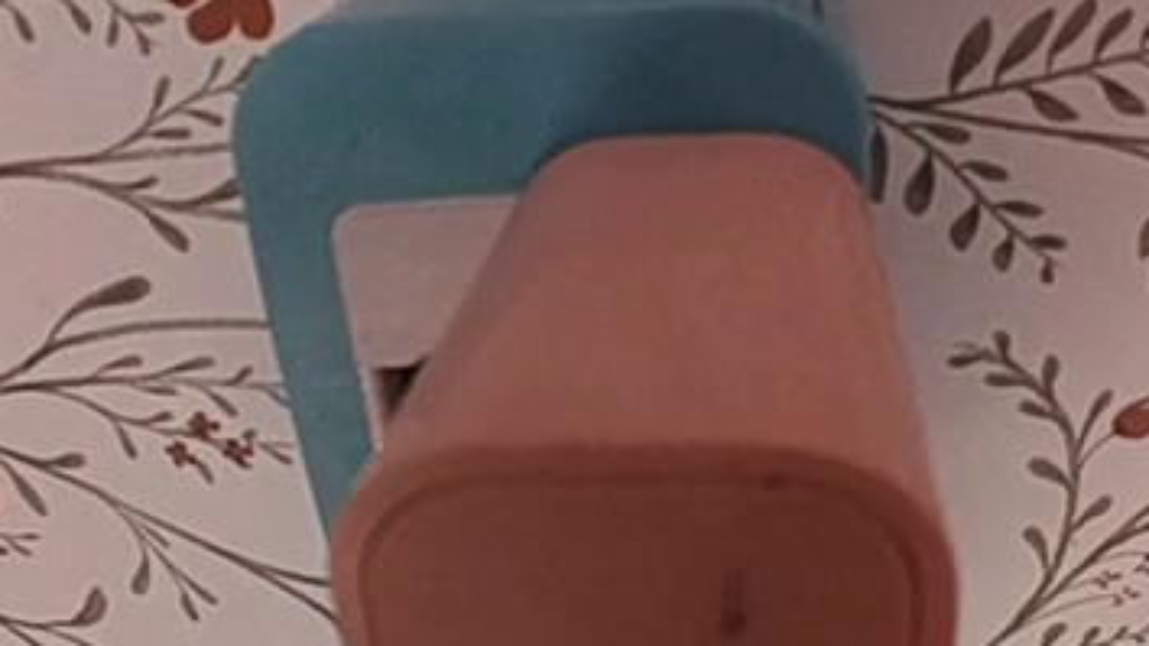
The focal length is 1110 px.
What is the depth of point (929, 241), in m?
0.113
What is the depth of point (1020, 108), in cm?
10.4
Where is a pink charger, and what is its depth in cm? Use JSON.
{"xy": [644, 553], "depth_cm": 4.5}
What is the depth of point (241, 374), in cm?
12.3
